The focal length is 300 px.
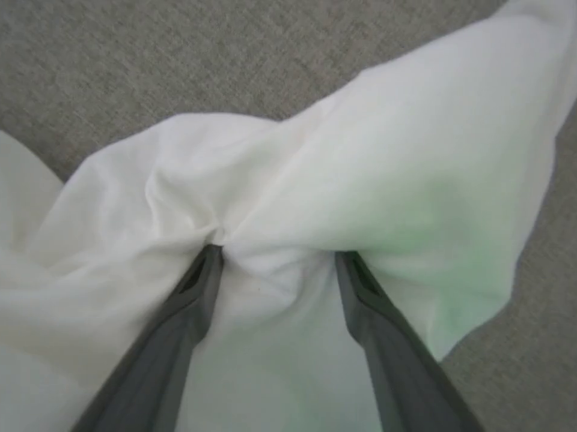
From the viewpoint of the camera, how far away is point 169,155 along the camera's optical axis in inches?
3.57

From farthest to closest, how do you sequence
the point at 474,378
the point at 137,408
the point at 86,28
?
1. the point at 474,378
2. the point at 86,28
3. the point at 137,408

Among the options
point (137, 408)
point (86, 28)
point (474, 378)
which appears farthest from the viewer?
point (474, 378)

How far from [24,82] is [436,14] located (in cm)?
13.8

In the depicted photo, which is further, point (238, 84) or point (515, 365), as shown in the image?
point (515, 365)

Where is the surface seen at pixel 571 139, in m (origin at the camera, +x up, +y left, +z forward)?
(0.030, -0.110, 0.113)

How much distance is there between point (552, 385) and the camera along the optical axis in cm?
11.8

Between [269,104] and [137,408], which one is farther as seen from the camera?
[269,104]

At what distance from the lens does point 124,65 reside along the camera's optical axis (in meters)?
0.087

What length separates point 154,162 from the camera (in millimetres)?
92

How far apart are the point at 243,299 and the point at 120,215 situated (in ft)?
0.162

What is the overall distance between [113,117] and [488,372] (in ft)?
0.521

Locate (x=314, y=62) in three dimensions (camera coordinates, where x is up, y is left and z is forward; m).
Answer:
(0.050, -0.008, 0.097)

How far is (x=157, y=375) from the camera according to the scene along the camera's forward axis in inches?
2.65

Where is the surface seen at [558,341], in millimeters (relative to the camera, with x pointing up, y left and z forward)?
(-50, -108, 117)

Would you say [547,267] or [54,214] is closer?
[54,214]

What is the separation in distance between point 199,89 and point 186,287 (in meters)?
0.062

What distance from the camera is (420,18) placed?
4.06 inches

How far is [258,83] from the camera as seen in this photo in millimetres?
94

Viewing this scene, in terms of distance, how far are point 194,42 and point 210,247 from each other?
66mm

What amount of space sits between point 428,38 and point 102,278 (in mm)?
136

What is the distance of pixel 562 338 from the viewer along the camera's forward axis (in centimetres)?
11.7

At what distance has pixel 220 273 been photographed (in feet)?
0.332
